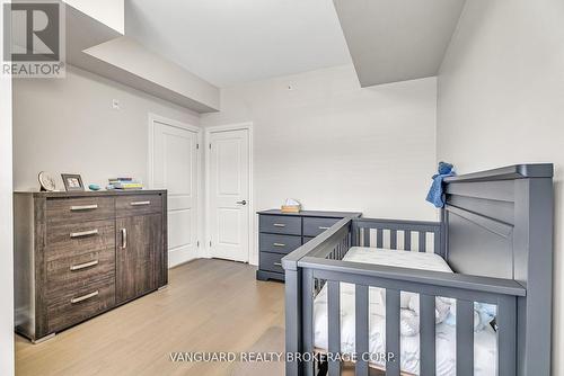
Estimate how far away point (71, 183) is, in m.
2.355
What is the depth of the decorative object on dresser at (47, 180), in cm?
208.9
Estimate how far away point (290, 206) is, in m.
3.214
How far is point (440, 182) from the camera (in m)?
1.920
